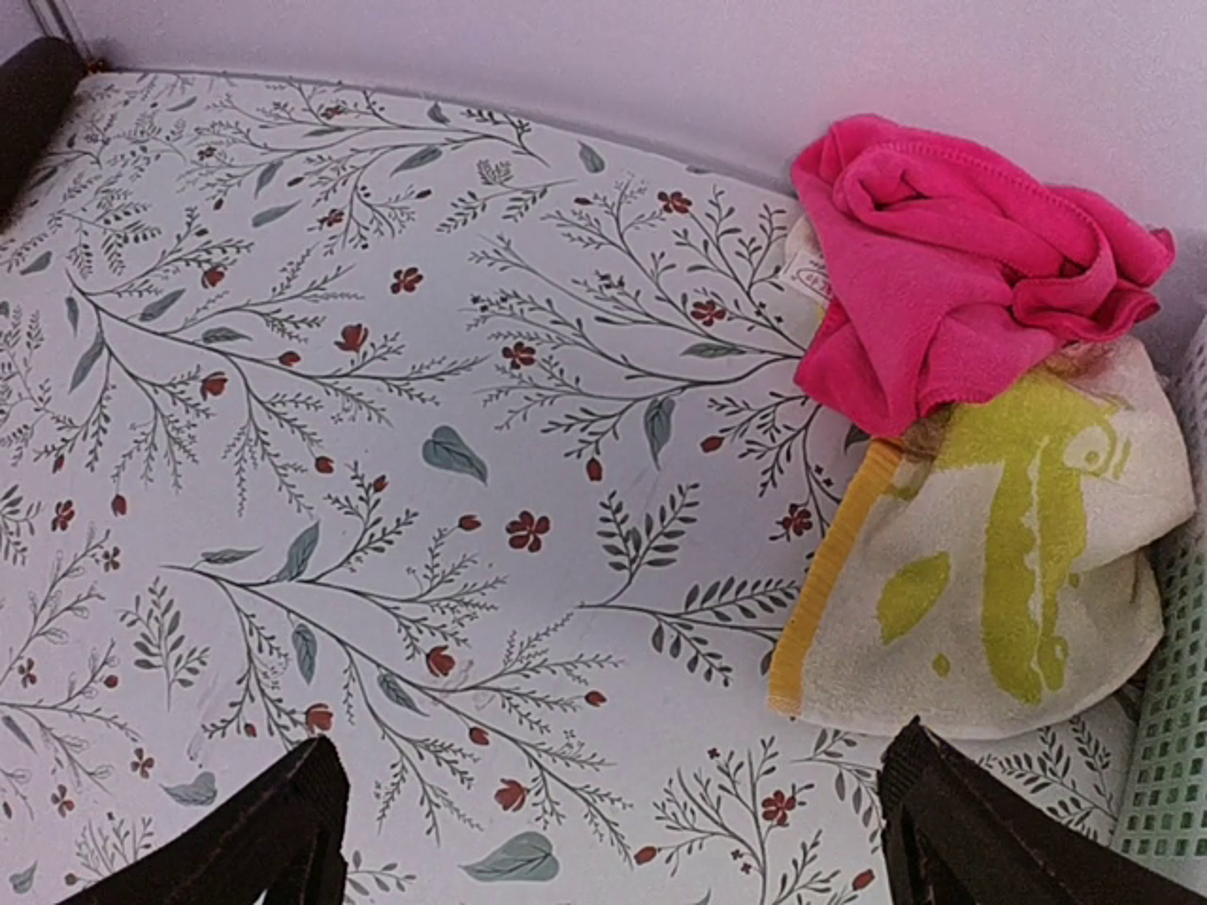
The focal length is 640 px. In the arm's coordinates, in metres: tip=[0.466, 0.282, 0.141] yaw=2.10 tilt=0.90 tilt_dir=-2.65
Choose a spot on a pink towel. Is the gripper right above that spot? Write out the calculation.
Pink towel: pixel (970, 268)
Spot straight below the gripper: (597, 760)
Offset right in the image ≈ 0.166 m
Offset up in the image ≈ 0.182 m
Image right, in the arm's axes = (cos(yaw), sin(yaw)) = (cos(2.10), sin(2.10)) = (-0.505, 0.863)
Image up, in the arm's axes = (-sin(yaw), cos(yaw)) = (-0.863, -0.505)
Move = offset right × image right + offset up × image up = 0.166 × (-0.505, 0.863) + 0.182 × (-0.863, -0.505) = (-0.241, 0.051) m
Goal = tip + move = (0.466, 0.282) + (-0.241, 0.051) = (0.225, 0.333) m
Distance to move = √((-0.241)² + 0.051²) = 0.246 m
Lined up (within 0.02 m)? 0.246 ≥ 0.02, so no
